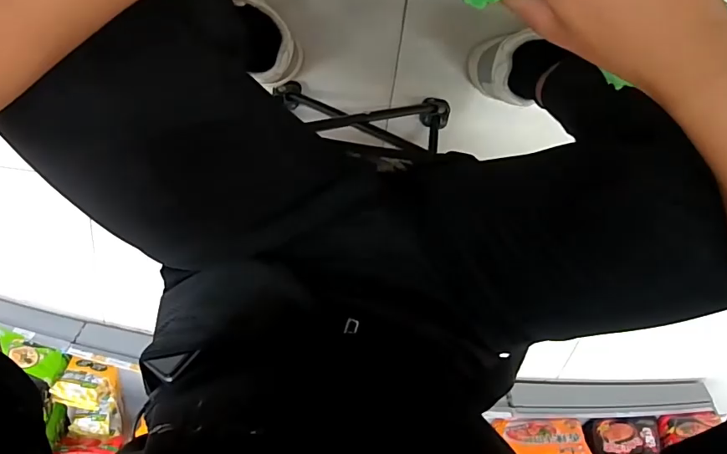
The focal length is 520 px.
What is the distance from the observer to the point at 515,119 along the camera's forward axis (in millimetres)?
734

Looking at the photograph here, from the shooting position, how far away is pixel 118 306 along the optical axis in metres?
1.052

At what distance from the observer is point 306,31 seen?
70.2cm

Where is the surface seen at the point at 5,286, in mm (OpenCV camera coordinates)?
(-822, 149, 979)

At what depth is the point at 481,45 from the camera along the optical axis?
68.5 centimetres

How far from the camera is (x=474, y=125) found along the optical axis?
743 mm

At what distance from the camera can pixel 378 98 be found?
2.457 feet

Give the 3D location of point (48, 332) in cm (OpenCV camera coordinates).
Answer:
(-64.2, 22.9, 90.6)

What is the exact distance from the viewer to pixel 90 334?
945 mm

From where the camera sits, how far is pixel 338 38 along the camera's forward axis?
0.704 meters

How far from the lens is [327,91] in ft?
2.447
